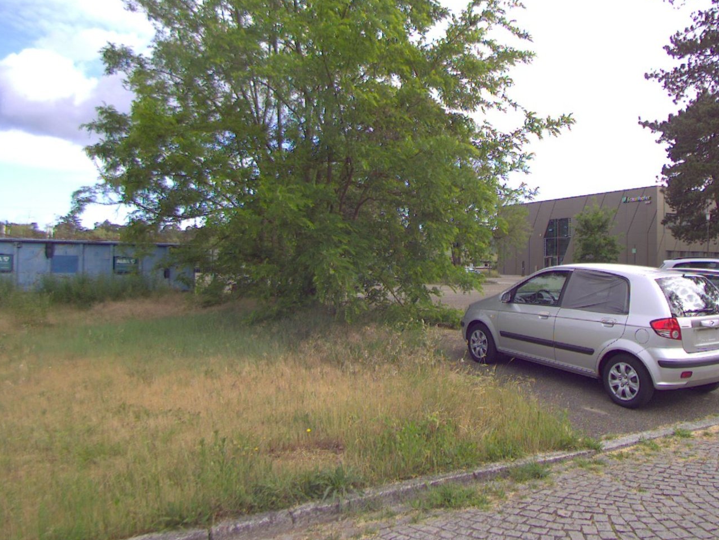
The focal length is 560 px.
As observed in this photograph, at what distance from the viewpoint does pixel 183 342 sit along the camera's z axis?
8.73 meters

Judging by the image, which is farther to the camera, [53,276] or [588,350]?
[53,276]

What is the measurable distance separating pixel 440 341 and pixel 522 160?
4851 mm

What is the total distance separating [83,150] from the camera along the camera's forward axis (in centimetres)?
1277

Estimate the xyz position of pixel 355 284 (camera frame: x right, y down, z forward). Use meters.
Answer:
(-0.05, 0.23, 9.62)

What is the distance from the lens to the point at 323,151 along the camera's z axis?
9.75 meters

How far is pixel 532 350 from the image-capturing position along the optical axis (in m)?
7.09

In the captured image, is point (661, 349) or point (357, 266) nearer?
point (661, 349)

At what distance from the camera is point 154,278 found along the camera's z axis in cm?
1446

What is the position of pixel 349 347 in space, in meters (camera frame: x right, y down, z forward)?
(-0.12, 1.05, 7.95)

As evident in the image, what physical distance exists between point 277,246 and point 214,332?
4955mm

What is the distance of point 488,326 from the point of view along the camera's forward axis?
7690 mm

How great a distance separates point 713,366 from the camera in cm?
571

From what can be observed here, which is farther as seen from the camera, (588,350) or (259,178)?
(259,178)

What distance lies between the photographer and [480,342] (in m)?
8.06

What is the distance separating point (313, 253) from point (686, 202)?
158ft

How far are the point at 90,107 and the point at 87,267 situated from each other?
5.67 meters

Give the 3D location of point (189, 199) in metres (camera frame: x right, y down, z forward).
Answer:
(-4.66, -1.90, 15.95)

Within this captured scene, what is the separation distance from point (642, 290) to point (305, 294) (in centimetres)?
561

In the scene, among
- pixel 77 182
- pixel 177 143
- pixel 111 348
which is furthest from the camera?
pixel 77 182

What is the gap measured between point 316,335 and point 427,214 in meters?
2.56

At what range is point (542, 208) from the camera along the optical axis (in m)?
73.7

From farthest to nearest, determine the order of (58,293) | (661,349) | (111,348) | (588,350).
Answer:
(58,293) → (111,348) → (588,350) → (661,349)
